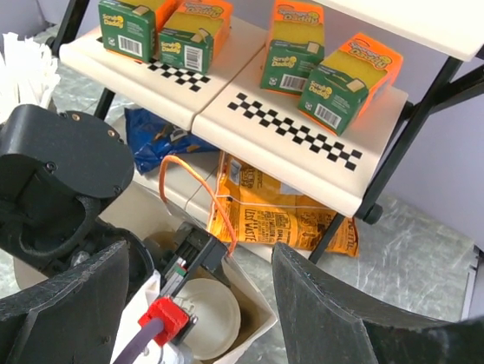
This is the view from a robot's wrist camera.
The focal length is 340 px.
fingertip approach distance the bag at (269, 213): 0.282 meters
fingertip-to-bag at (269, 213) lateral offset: Right by 0.099 meters
